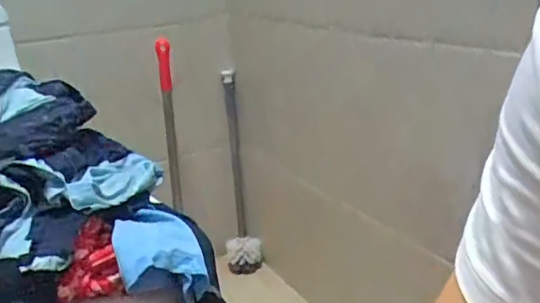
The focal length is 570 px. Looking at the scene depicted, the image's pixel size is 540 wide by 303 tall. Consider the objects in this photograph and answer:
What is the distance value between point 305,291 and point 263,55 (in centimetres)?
58.3

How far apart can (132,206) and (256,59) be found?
0.646m

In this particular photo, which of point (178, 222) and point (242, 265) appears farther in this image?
point (242, 265)

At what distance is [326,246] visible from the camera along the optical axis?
1.398 meters

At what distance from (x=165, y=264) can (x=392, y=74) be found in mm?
451

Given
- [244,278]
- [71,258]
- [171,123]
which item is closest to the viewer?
[71,258]

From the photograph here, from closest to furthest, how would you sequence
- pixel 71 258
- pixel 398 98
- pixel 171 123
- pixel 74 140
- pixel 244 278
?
1. pixel 71 258
2. pixel 74 140
3. pixel 398 98
4. pixel 171 123
5. pixel 244 278

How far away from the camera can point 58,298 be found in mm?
501

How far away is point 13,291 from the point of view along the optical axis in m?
0.488

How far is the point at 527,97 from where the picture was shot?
254 mm

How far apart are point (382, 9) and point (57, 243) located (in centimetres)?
51.5

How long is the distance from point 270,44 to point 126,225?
713 millimetres

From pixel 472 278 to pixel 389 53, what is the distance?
0.553 metres

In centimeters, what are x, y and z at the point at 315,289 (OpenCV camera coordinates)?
(11.0, 33.9, 140.0)

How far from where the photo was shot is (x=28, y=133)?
545mm

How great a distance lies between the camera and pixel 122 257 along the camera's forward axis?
53.7cm

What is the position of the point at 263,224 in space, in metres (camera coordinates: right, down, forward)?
(-0.015, 0.170, 1.317)

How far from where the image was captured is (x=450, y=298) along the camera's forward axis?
1.103ft

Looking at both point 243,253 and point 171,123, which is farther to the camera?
point 243,253

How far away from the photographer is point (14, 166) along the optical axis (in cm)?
51.8

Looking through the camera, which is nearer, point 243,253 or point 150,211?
point 150,211

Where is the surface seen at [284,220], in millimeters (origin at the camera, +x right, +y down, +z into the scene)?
(33, 161, 1333)

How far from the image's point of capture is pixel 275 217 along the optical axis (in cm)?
132.3
